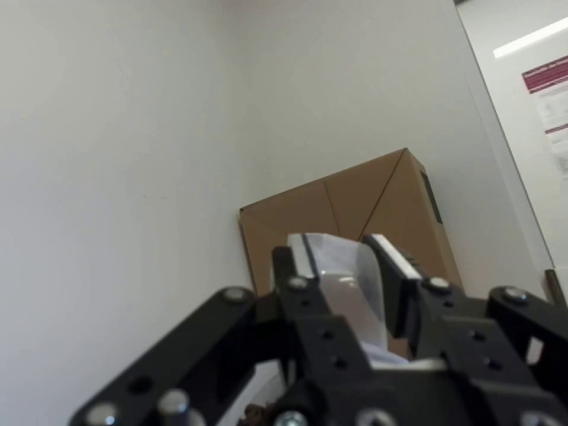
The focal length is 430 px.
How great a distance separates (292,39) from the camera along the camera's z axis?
157.9cm

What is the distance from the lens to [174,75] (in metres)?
1.216

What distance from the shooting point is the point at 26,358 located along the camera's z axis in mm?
631

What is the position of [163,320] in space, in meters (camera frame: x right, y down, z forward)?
(-0.258, 0.230, 0.908)

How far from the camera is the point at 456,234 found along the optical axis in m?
1.260

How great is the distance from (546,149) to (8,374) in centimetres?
282.7

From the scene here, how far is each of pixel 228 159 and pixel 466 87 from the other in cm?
72.8

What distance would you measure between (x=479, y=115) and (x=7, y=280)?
121.4cm

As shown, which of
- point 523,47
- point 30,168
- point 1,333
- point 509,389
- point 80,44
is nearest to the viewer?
point 509,389

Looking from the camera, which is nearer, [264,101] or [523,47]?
[264,101]

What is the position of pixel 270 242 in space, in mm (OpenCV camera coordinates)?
(-42, 86, 1277)

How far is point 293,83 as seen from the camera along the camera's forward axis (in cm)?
155.5

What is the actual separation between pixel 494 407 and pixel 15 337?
720mm

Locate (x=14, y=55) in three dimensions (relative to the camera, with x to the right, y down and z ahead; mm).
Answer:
(-494, -288, 765)

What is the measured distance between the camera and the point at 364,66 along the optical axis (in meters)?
1.440

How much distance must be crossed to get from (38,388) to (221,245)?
61.0 centimetres

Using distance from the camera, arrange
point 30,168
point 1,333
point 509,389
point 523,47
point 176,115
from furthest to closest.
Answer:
1. point 523,47
2. point 176,115
3. point 30,168
4. point 1,333
5. point 509,389

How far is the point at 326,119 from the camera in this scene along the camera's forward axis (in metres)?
1.480

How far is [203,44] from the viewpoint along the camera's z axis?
1.420m

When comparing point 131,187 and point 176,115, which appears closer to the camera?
point 131,187

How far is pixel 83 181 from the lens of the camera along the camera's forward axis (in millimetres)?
824

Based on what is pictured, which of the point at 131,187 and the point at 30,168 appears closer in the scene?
the point at 30,168

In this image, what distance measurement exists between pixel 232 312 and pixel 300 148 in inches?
56.16
